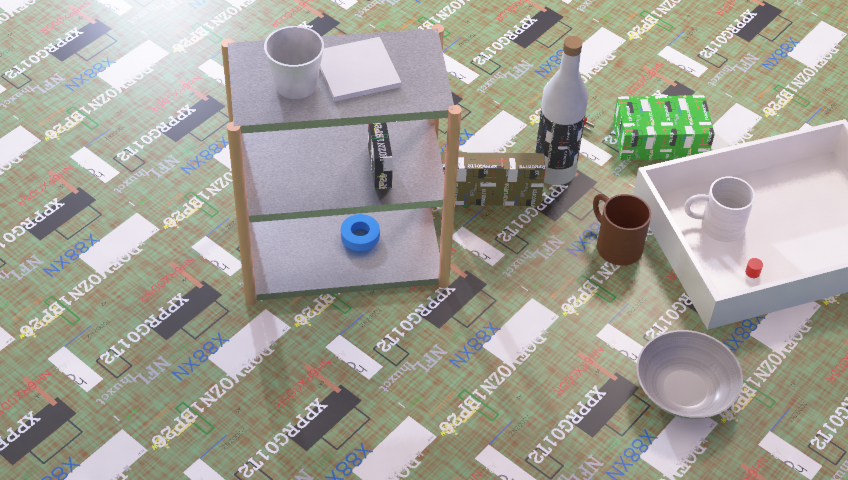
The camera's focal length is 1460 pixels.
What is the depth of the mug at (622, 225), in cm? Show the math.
Physical size: about 11.8 cm
Edge pixels: (622, 194), (622, 265)
Apparent size = 265 - 194 = 71 px
Distance from the camera = focal length * physical size / apparent size = 1460 * 11.8 / 71 = 242.6 cm
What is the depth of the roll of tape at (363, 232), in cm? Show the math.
Physical size: about 6.3 cm
Edge pixels: (341, 232), (379, 232)
Apparent size = 379 - 341 = 38 px
Distance from the camera = focal length * physical size / apparent size = 1460 * 6.3 / 38 = 242.1 cm
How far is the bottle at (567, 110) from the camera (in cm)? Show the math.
Physical size: about 7.3 cm
Edge pixels: (541, 107), (585, 113)
Apparent size = sqrt((585 - 541)^2 + (113 - 107)^2) = 44 px
Distance from the camera = focal length * physical size / apparent size = 1460 * 7.3 / 44 = 242.2 cm
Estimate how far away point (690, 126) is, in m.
2.57
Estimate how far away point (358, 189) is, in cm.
225.5
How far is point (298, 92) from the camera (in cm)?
208.9
